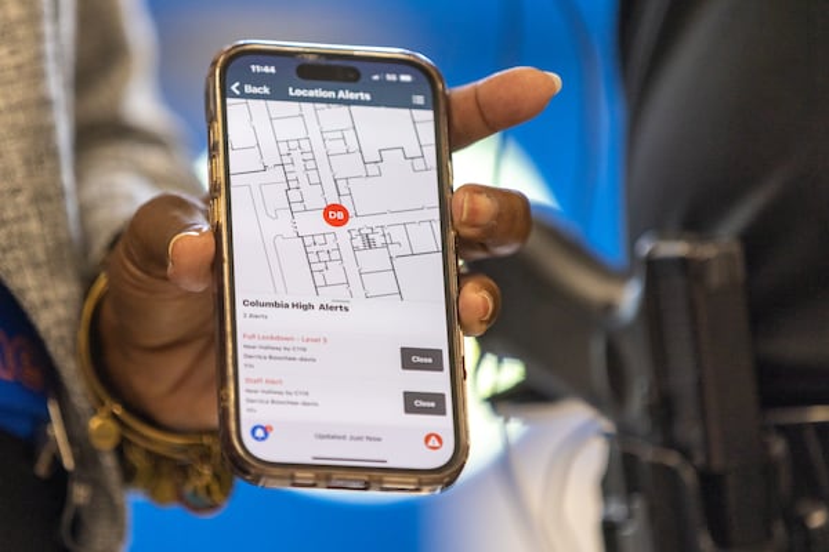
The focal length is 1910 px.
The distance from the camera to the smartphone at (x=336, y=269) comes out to 64.4 centimeters.
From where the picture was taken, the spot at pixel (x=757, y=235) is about 70.6 centimeters away.
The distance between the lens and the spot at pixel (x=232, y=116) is 65.9 centimeters.
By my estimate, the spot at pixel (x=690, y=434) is 71.1 centimeters from the camera.
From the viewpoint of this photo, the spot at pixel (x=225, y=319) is 62.8 centimeters away.
